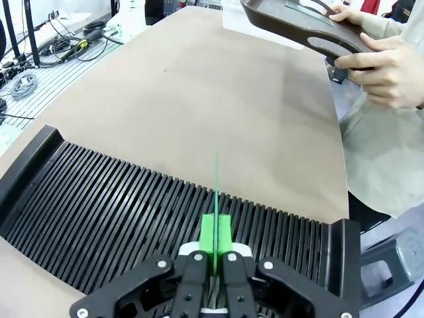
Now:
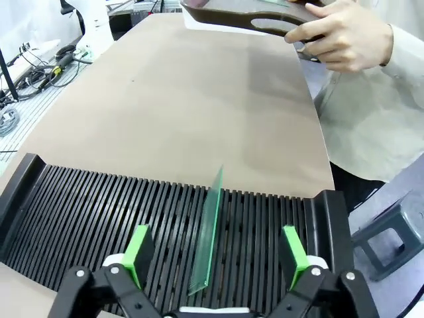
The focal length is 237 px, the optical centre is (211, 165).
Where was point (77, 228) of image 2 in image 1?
[92, 214]
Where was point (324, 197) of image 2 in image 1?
[342, 225]
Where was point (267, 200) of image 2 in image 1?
[289, 219]
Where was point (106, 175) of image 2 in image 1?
[129, 164]
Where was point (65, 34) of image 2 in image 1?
[95, 9]
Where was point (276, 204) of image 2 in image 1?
[296, 224]
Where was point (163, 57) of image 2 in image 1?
[198, 52]
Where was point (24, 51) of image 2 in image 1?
[53, 18]
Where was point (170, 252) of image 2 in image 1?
hidden
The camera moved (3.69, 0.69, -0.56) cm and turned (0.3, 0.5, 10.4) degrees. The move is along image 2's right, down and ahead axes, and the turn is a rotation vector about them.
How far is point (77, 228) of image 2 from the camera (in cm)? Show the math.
Same point in image 1: (92, 214)
Lens distortion: too large to triangulate
Depth by eye ≈ 25.9 cm
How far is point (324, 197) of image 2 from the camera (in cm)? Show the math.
Same point in image 1: (342, 225)
Lens distortion: too large to triangulate
Depth by eye ≈ 27.1 cm
